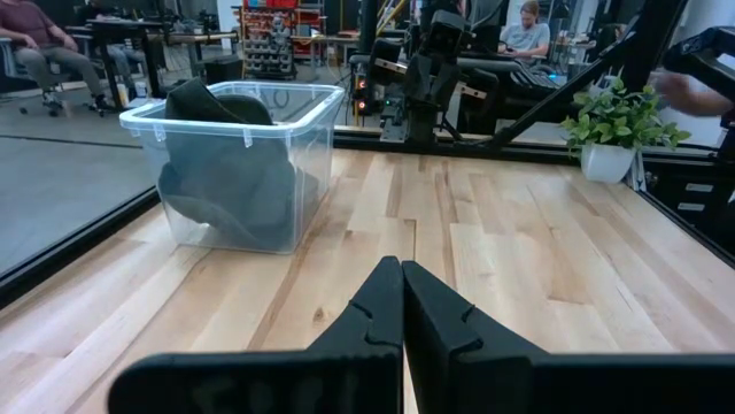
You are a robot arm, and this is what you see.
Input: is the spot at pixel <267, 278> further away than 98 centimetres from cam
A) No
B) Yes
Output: A)
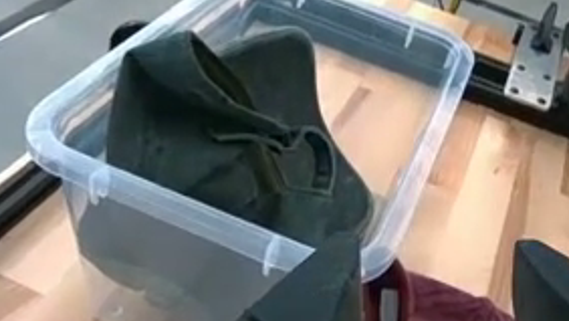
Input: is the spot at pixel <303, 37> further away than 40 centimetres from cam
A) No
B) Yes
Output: B)
